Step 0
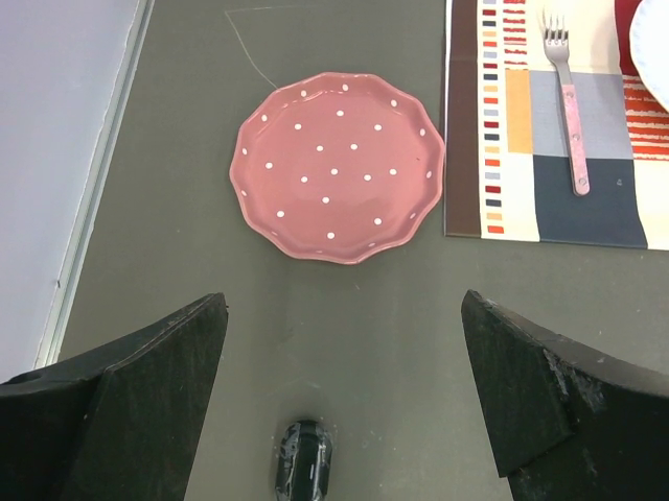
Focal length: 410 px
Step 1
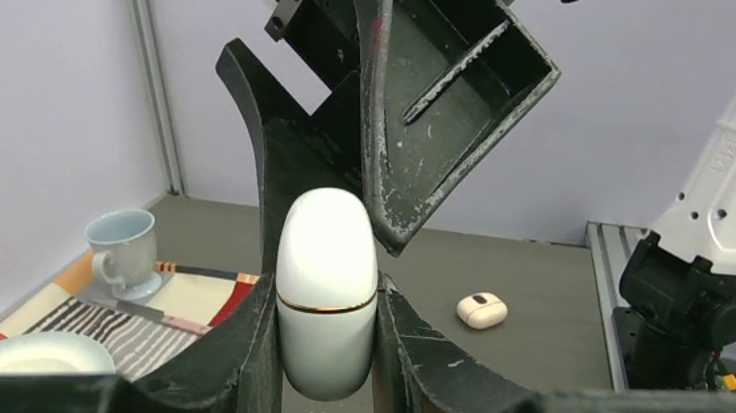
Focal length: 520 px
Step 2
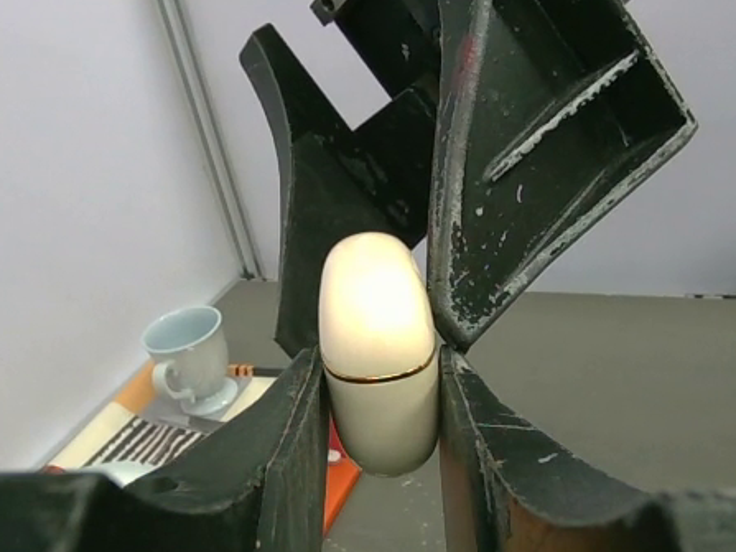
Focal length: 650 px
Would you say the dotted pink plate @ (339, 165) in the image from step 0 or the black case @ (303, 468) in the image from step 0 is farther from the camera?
the dotted pink plate

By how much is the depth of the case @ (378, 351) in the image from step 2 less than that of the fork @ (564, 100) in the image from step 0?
282mm

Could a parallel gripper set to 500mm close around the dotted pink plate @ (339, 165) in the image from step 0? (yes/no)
yes

